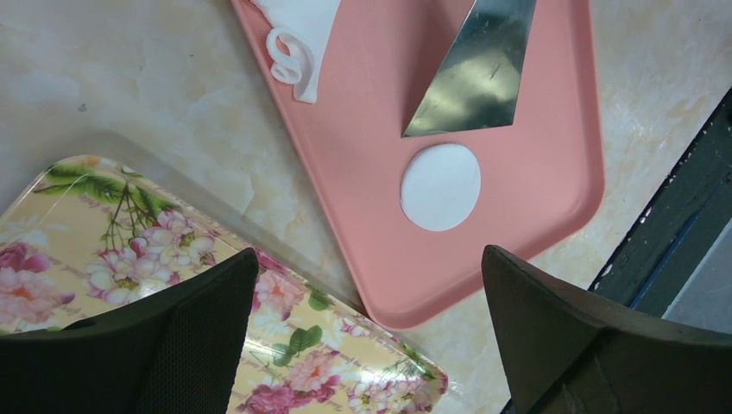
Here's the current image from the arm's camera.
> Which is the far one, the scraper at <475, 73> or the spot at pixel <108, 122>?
the scraper at <475, 73>
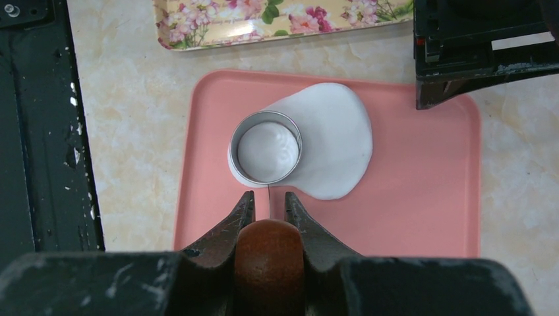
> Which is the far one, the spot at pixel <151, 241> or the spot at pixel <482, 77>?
the spot at pixel <151, 241>
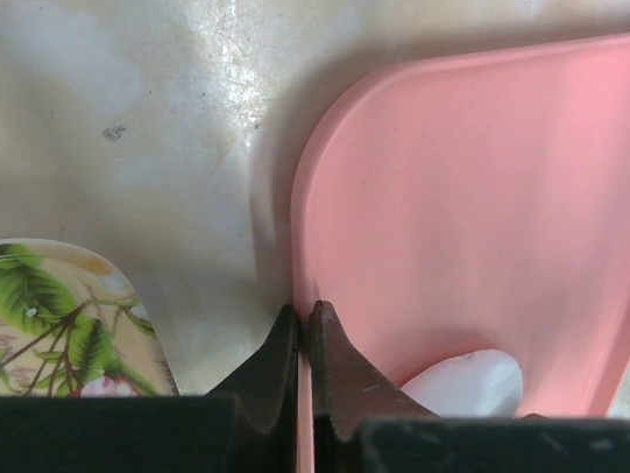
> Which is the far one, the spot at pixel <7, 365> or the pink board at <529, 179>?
the pink board at <529, 179>
